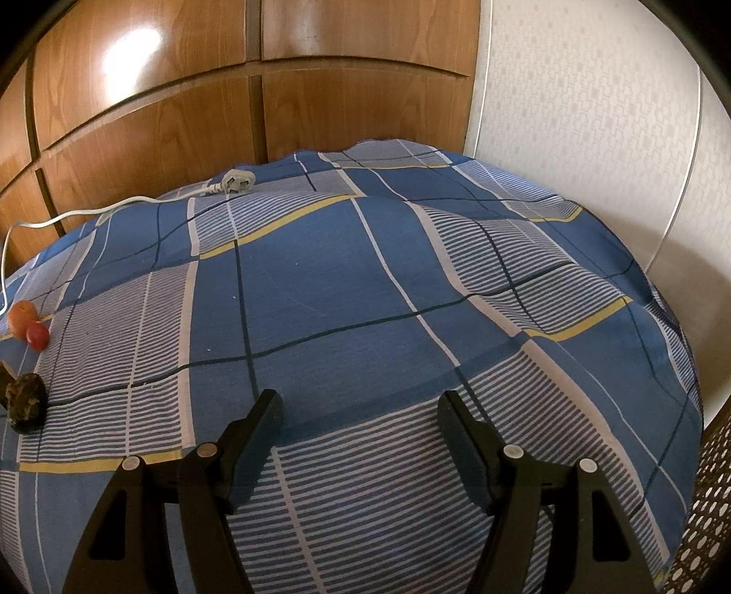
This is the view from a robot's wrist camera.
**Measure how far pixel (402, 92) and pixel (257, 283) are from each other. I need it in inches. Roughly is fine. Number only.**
16

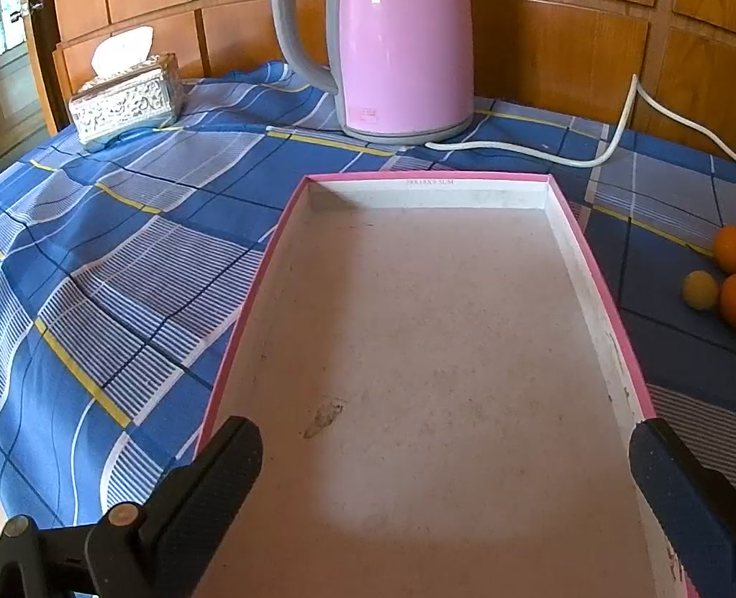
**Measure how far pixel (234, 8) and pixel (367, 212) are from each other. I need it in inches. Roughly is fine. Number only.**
24

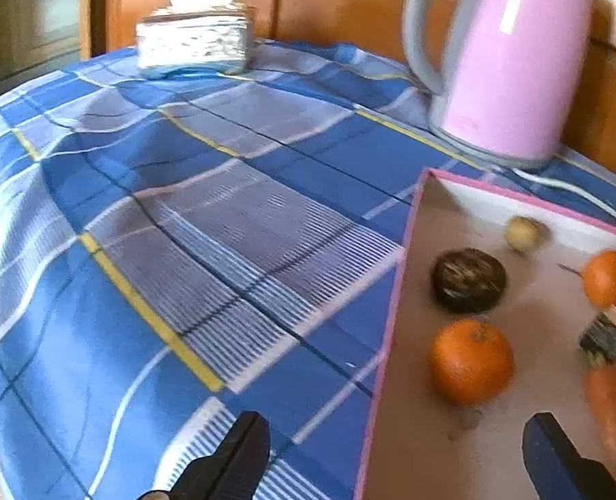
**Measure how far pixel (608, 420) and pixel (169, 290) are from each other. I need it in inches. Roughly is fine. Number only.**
10

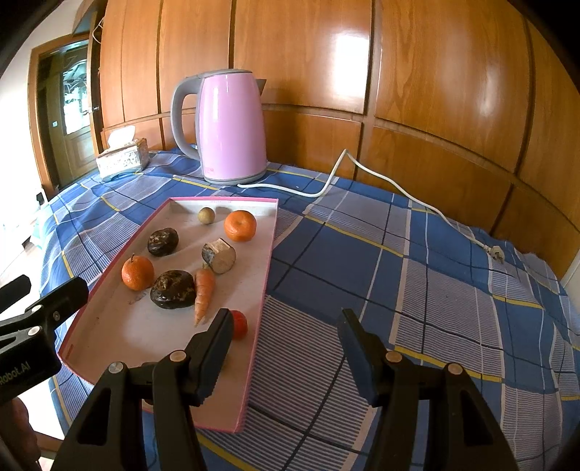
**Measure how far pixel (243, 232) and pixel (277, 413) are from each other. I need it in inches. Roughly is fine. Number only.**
8

